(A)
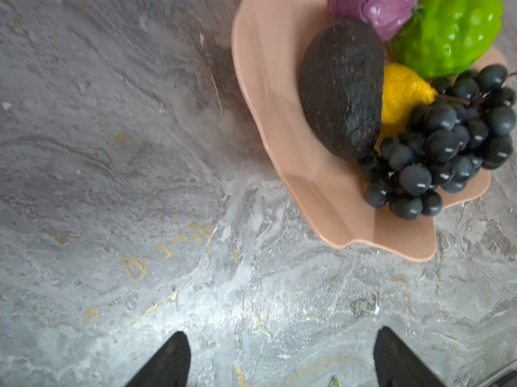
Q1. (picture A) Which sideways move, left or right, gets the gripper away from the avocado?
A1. left

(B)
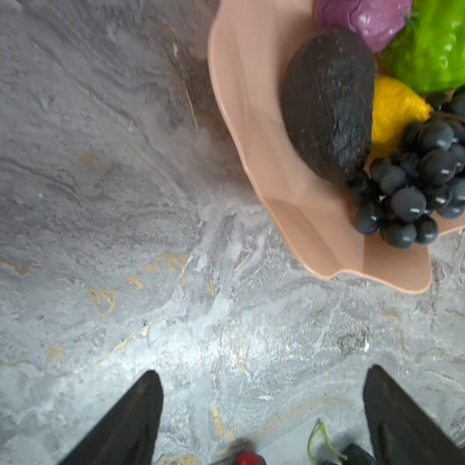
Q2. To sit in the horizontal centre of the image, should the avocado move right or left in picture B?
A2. left

